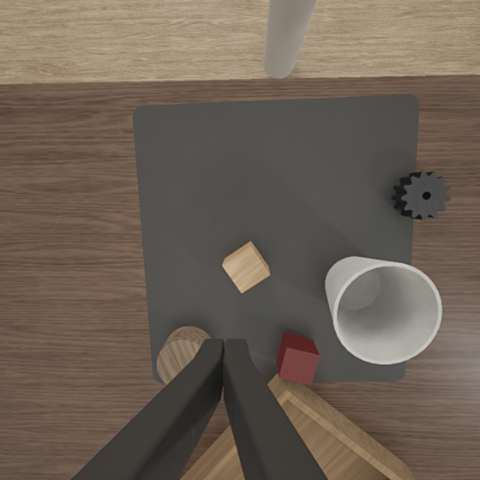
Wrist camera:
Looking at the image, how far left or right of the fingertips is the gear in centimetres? right by 17.9
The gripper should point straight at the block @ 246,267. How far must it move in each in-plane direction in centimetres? right by 0.8, then up by 0.8
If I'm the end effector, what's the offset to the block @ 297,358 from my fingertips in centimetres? right by 6.1, then down by 8.9, then forward by 18.4
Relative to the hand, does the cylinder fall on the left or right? left
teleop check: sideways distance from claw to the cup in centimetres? right by 15.0
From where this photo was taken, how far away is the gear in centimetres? 30.7
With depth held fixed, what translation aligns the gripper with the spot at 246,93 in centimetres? right by 0.8, then up by 18.2
